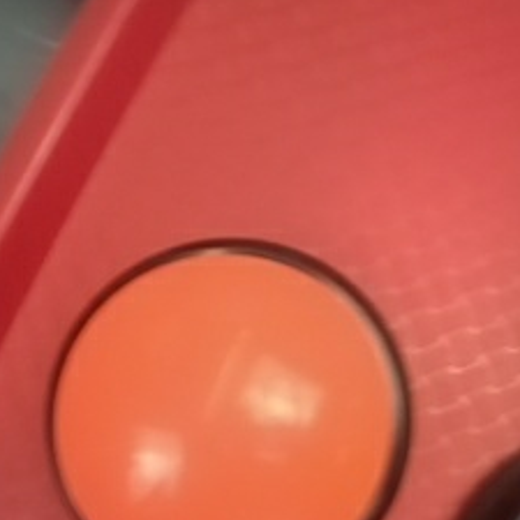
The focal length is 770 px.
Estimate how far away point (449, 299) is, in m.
0.20
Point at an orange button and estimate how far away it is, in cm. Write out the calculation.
Pixel: (229, 419)
Endpoints: (52, 419), (407, 419)
Size in the image = 407 - 52 = 355 px
True size ≈ 7.3 cm
Depth = focal length * true size / size in the image = 770 * 7.3 / 355 = 15.8 cm
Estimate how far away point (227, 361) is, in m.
0.16
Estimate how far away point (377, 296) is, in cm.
19.7
